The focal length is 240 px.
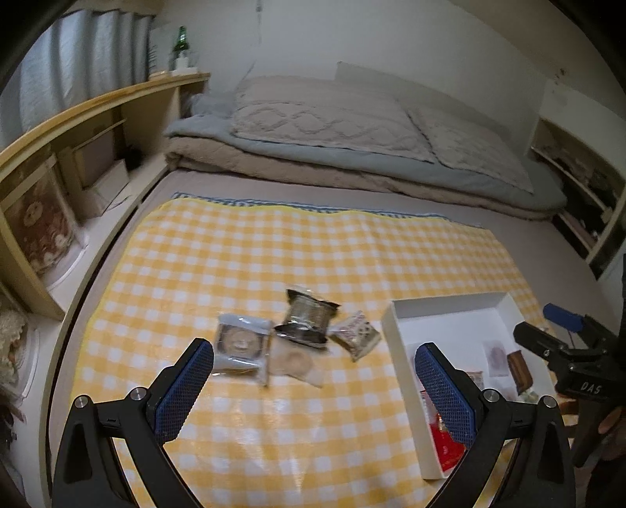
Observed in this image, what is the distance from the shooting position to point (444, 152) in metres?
0.789

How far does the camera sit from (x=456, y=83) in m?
0.843

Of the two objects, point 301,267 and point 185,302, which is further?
point 301,267

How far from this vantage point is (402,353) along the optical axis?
325mm

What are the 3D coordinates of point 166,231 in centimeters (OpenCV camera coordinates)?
(-28.5, -8.5, 42.8)

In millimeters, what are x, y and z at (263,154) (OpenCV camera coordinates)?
(-142, -354, 665)

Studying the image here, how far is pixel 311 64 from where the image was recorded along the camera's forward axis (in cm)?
80.7

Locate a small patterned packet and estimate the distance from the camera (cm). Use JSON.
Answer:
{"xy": [355, 334], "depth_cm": 35.7}

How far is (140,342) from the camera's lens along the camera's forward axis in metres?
0.279

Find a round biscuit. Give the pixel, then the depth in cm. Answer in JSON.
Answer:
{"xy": [241, 346], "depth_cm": 30.4}

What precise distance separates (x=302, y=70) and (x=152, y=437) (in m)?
1.224

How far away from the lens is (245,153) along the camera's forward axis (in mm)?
655

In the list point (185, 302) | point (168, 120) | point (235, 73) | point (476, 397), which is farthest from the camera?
point (235, 73)

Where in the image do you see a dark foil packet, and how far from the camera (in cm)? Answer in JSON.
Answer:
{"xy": [307, 318], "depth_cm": 35.3}

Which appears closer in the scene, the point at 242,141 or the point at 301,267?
the point at 301,267

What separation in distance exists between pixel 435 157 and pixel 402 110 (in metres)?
0.272

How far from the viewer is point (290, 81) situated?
0.758 metres

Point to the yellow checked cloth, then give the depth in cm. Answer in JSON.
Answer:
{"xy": [250, 249], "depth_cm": 46.5}

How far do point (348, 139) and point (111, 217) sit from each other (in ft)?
2.393

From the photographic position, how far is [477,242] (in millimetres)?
611

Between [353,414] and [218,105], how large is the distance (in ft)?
3.188
